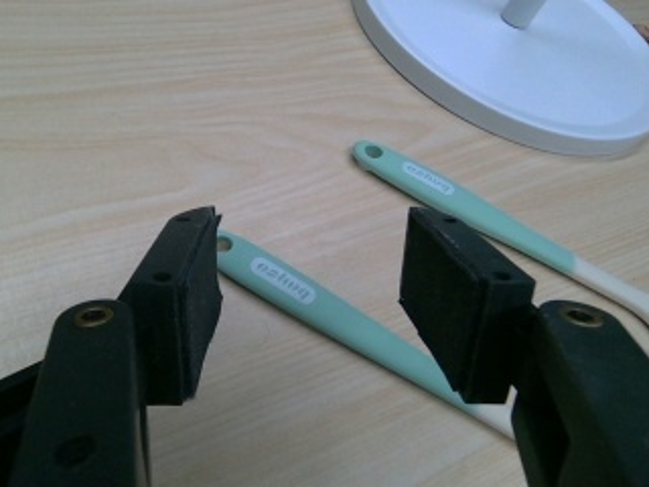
Query: What's the range from the camera to the surface at (278, 53)?
a: 22.5 cm
b: 11.3 cm
Result: a
Query: Let me know the depth of the surface at (364, 67).
a: 138.5 cm
b: 43.0 cm
c: 23.9 cm
d: 77.1 cm
Result: c
Query: does the surface at (284, 183) sit closer to the lens than the surface at (528, 317) does
a: Yes
b: No
Result: b
Query: please estimate depth for the surface at (33, 173)
a: 15.0 cm
b: 3.2 cm
c: 6.9 cm
Result: a
